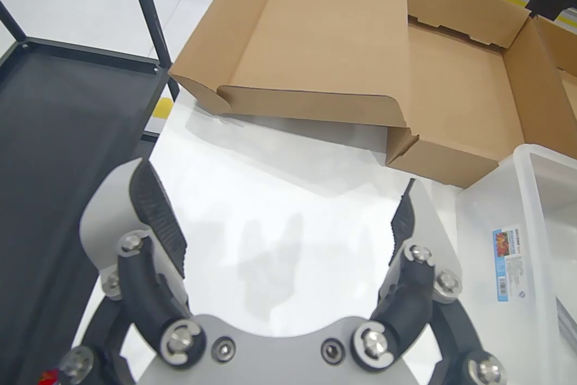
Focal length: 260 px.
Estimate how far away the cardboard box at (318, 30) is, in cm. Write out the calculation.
Physical size ≈ 25.2 cm
Opposite edges: (195, 30), (406, 30)
Size in pixels = 406 − 195 = 211 px
Depth = focal length × physical size ÷ size in pixels = 260 × 25.2 ÷ 211 = 31.1 cm
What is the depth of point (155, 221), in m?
0.099
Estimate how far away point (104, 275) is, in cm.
8.5
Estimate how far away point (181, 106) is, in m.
0.320
